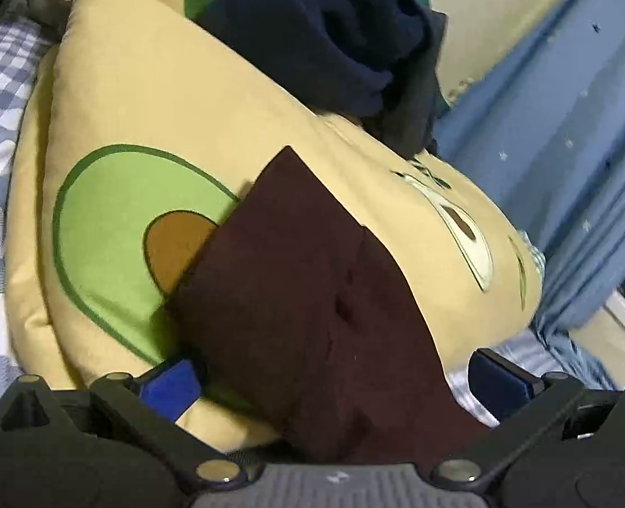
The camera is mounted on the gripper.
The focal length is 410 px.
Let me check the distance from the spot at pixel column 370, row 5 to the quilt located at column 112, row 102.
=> The 3D distance between the spot at pixel column 370, row 5 and the quilt located at column 112, row 102 comes to 10.4 inches.
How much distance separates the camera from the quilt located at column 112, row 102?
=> The camera is separated from the quilt located at column 112, row 102 by 6.5 inches.
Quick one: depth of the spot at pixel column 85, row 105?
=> In camera coordinates, the spot at pixel column 85, row 105 has a depth of 6.3 inches.
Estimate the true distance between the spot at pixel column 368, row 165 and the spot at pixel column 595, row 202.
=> The straight-line distance between the spot at pixel column 368, row 165 and the spot at pixel column 595, row 202 is 44.5 inches.
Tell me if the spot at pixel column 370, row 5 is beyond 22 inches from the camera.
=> no
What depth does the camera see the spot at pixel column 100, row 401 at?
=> The spot at pixel column 100, row 401 has a depth from the camera of 3.2 inches.
